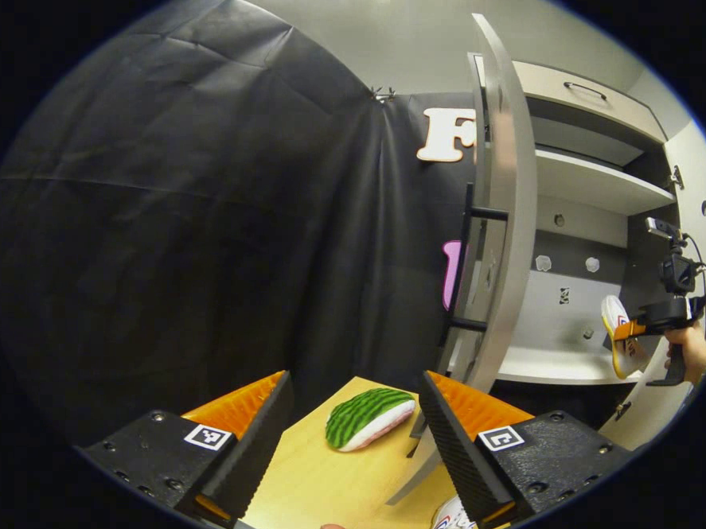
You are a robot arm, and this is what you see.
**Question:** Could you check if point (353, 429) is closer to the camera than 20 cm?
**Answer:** No.

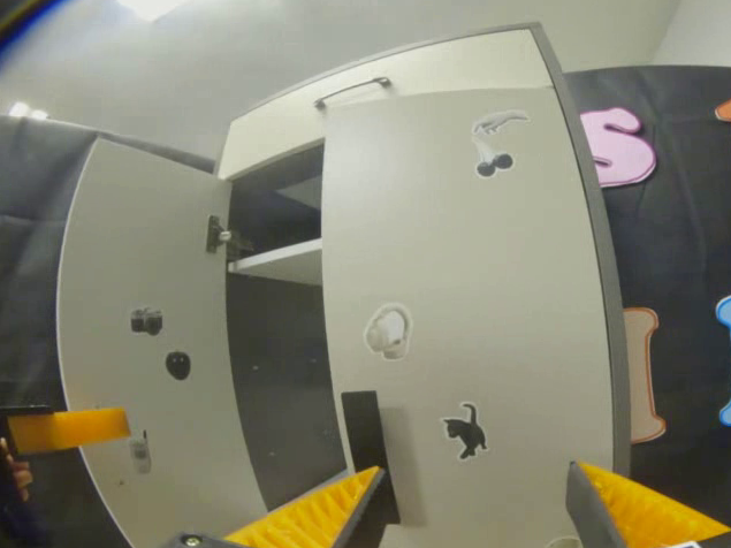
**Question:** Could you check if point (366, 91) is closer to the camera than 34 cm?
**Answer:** No.

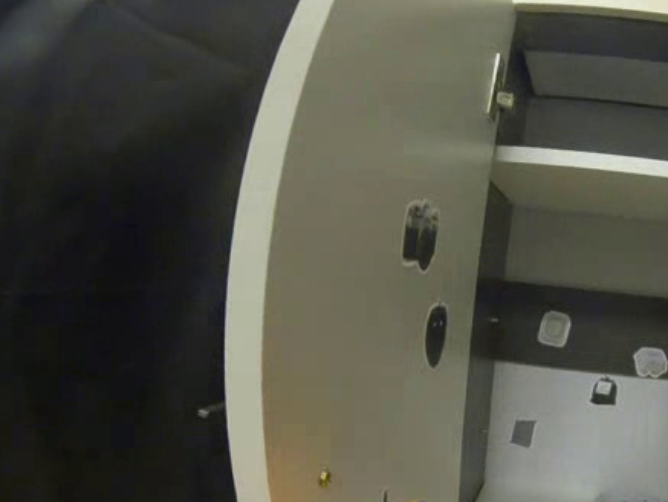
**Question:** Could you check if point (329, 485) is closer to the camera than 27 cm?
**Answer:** Yes.

